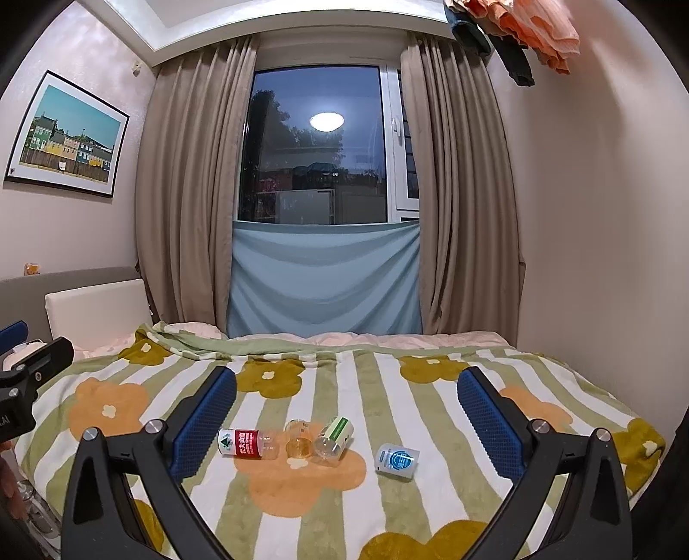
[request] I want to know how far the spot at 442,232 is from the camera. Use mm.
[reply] 1190
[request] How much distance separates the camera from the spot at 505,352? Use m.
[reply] 0.921
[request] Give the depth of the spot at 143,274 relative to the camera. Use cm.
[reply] 111.2
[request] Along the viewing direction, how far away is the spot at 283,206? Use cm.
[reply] 137.3
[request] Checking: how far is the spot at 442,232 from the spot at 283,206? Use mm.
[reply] 839
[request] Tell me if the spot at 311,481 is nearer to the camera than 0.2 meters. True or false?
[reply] False
